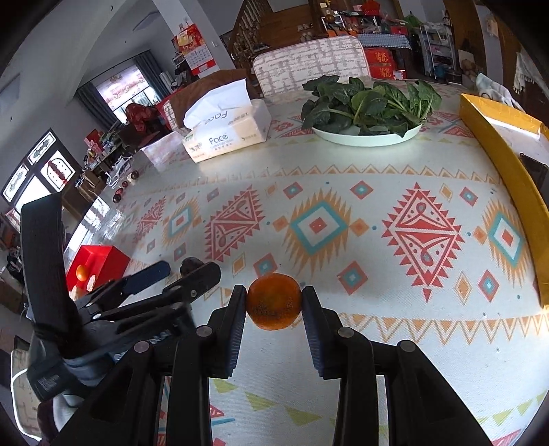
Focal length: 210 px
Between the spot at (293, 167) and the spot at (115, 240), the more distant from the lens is the spot at (115, 240).
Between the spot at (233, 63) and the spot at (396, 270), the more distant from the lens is the spot at (233, 63).
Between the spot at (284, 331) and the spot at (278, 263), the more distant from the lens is the spot at (278, 263).
